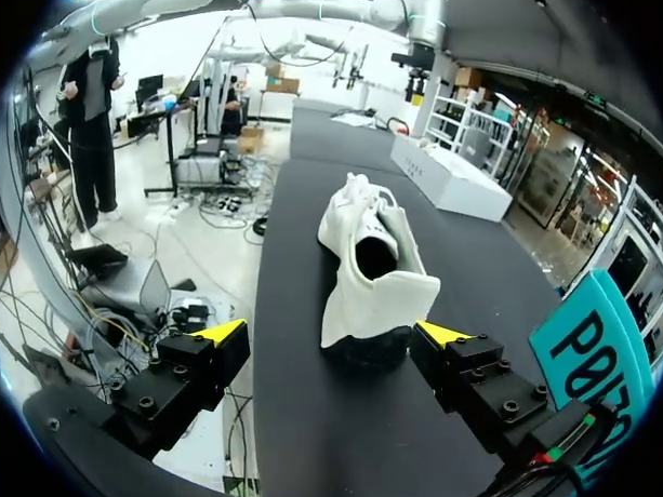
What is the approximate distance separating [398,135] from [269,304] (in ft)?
2.493

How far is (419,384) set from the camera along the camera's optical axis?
195 mm

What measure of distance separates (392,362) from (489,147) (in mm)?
3919

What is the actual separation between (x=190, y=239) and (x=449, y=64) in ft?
18.149

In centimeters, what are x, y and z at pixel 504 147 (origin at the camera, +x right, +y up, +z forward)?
(249.2, 144.0, 235.4)

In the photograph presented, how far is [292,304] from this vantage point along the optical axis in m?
0.249

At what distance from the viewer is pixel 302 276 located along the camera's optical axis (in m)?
0.285

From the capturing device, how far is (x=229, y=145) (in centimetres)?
201.4

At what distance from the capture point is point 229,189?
1743 mm

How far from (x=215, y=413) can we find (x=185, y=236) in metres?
1.166

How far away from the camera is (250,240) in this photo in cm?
143.6

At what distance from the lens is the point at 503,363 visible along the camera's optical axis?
6.1 centimetres

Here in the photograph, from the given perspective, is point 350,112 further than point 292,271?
Yes

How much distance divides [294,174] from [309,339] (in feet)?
1.320

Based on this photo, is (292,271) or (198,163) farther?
(198,163)

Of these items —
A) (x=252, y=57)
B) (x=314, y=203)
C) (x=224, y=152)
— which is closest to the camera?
(x=314, y=203)

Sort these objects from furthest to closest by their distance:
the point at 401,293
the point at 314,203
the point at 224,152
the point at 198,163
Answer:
1. the point at 224,152
2. the point at 198,163
3. the point at 314,203
4. the point at 401,293

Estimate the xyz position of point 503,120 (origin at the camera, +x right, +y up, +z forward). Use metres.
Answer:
(2.520, 1.860, 2.240)

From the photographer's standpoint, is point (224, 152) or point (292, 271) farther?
point (224, 152)

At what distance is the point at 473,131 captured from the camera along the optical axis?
106.32 inches

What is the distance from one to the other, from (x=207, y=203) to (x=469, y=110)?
13.573ft

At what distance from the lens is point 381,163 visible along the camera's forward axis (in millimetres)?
716

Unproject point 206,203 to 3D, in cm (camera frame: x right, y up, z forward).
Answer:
(-101.2, 35.8, 162.7)
